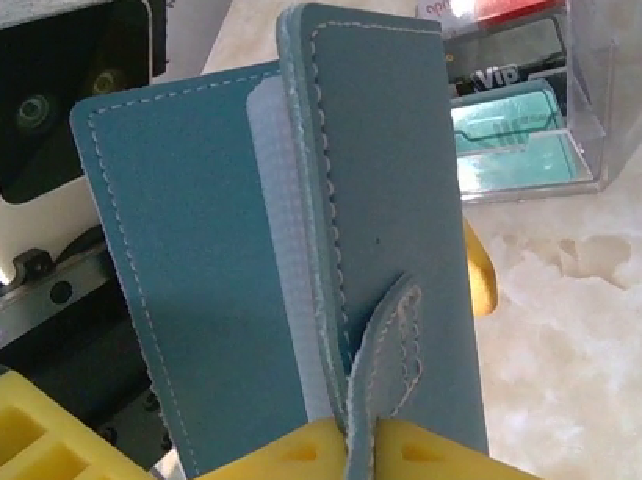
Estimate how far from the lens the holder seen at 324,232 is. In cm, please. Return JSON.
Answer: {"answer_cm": 9.2}
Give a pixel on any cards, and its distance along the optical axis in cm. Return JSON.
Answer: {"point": [514, 60], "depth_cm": 33.5}
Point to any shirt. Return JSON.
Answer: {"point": null}
